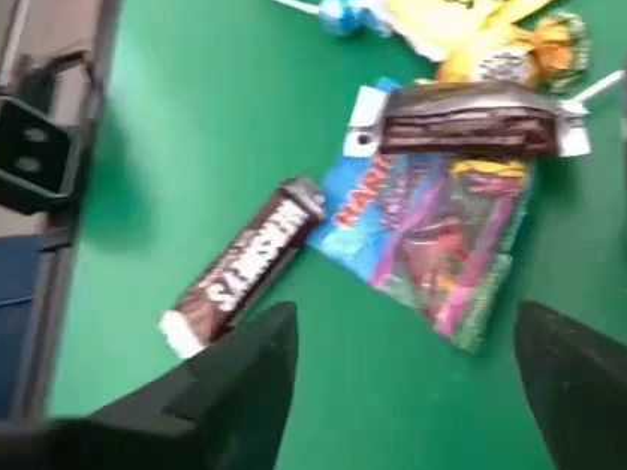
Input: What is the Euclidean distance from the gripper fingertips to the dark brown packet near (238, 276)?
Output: 109 millimeters
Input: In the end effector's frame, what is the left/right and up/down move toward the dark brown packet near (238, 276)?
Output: left: 62 millimeters / down: 27 millimeters
